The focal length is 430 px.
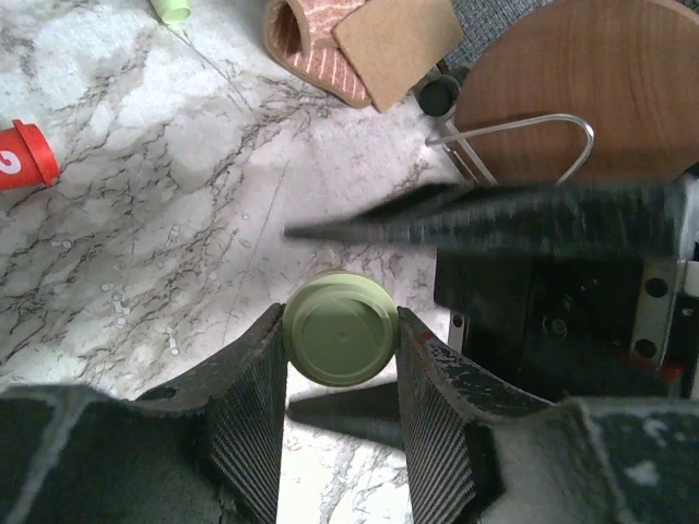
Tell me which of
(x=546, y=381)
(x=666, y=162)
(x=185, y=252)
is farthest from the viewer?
(x=666, y=162)

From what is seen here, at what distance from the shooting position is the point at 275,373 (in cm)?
10.6

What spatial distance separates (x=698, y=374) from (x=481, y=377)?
9.2 centimetres

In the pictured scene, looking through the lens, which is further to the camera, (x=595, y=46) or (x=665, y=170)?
(x=665, y=170)

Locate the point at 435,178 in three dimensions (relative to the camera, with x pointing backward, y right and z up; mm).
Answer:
(-496, 100, 99)

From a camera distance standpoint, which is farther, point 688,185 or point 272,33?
point 272,33

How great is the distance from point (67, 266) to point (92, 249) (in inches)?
0.67

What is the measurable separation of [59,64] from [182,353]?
20.4cm

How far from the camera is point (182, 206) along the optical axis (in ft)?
0.973

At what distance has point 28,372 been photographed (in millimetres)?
217

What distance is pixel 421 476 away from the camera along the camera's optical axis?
96 millimetres

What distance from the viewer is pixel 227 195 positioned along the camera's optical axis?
0.321m

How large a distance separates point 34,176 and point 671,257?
11.12 inches

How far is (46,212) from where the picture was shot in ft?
0.802

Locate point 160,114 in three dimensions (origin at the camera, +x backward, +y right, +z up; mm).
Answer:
(-307, -137, 108)

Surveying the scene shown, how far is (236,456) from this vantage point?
0.070m

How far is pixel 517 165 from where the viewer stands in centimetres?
48.3
